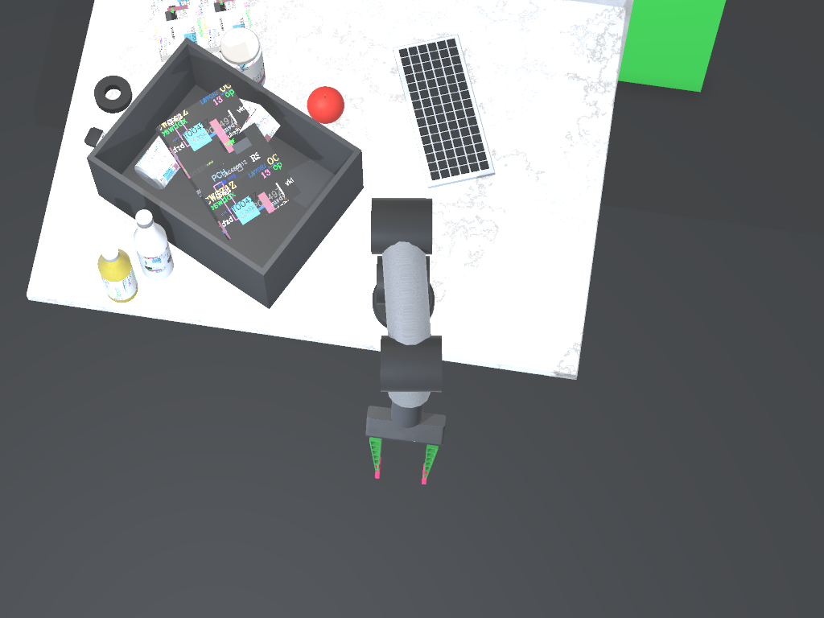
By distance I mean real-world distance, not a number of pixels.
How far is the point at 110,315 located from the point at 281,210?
1002mm

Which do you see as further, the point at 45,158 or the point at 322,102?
the point at 45,158

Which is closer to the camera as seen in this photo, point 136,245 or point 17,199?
point 136,245

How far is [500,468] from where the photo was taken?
4896 mm

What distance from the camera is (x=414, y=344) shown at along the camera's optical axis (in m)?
3.391

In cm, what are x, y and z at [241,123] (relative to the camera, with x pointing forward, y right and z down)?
(400.0, -31.0, -33.7)

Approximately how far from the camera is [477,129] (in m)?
4.191

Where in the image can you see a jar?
[243,53]

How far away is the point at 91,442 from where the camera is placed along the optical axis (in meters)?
4.916

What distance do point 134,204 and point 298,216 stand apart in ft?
1.012

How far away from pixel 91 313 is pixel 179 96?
3.162 feet

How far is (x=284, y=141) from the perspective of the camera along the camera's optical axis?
4192 millimetres

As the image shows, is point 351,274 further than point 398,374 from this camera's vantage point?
Yes

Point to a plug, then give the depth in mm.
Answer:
(94, 137), 4190 mm

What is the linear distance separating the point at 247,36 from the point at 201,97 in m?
0.181

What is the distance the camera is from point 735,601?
4790 mm

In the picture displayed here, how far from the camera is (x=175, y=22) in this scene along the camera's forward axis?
426.2cm

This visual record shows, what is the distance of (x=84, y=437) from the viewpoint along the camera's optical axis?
4.920 metres

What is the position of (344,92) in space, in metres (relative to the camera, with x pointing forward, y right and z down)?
(4.236, -0.131, -0.415)
